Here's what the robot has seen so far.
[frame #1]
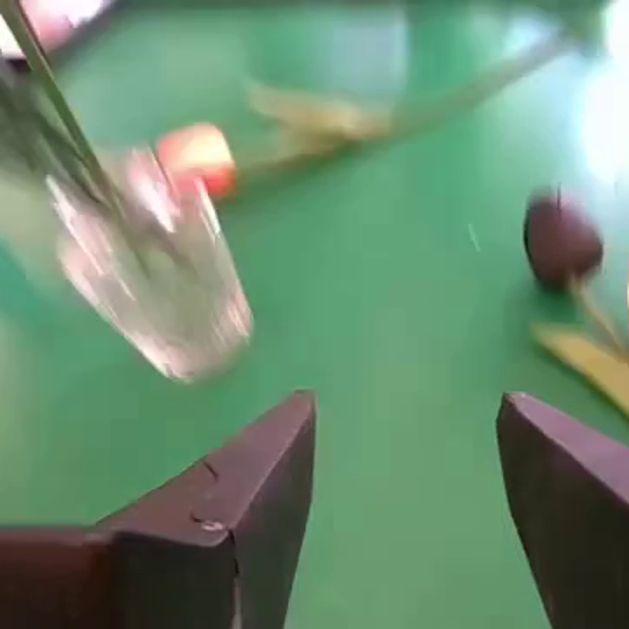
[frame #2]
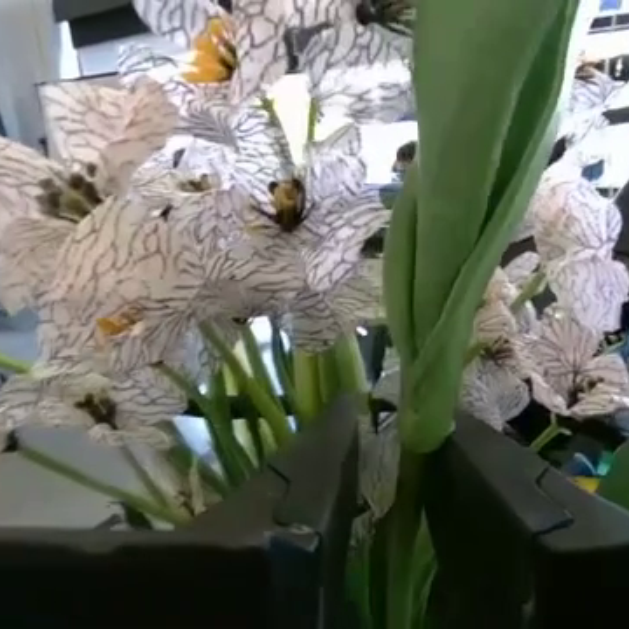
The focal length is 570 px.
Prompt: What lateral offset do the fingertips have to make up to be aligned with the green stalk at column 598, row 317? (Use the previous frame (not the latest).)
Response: right 0.116 m

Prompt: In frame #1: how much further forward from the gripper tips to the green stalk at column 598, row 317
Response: roughly 0.163 m

